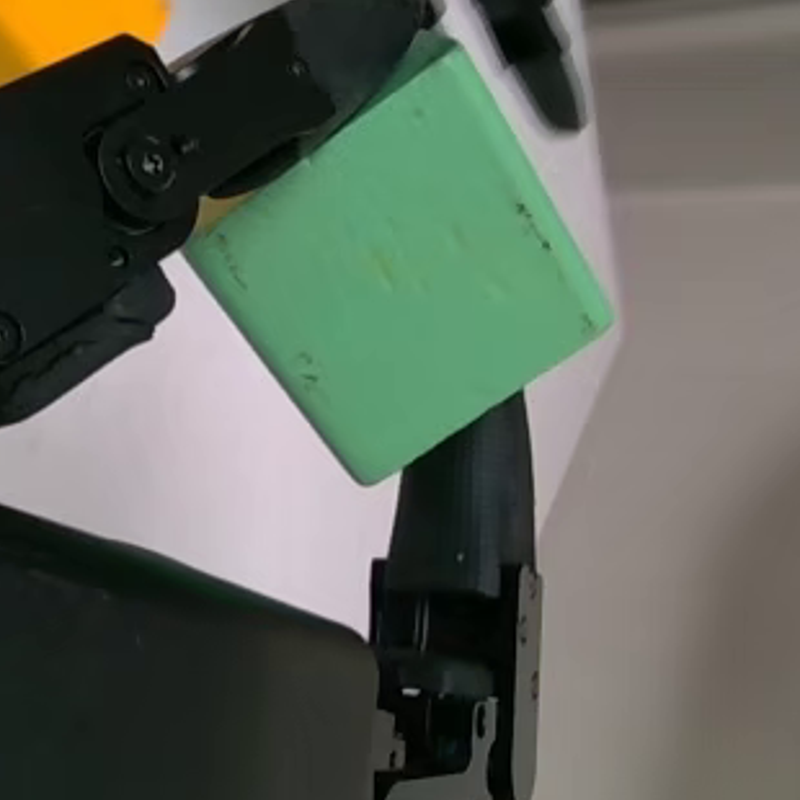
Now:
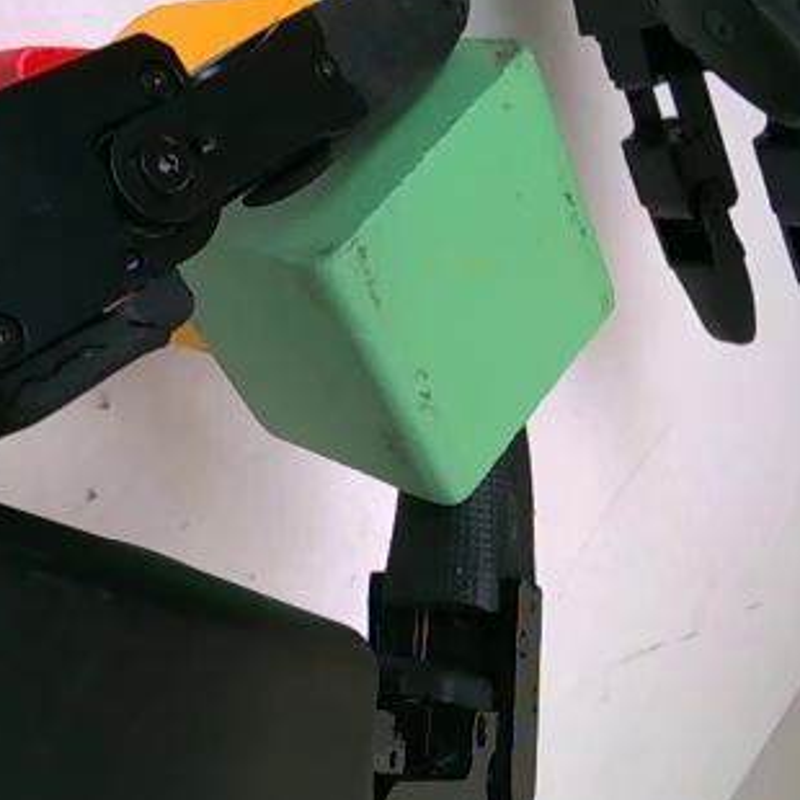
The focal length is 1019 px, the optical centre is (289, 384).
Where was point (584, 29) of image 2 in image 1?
out of view
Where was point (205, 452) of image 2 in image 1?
hidden
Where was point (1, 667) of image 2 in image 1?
on the gripper
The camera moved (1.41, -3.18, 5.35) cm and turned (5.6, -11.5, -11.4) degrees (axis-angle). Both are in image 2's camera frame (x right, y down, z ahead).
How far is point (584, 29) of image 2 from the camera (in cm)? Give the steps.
Same point in image 1: out of view, so can't triangulate
Depth by eye ~ 33.5 cm
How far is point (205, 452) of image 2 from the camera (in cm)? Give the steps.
Same point in image 1: hidden, so can't triangulate
Depth by eye ~ 31.4 cm
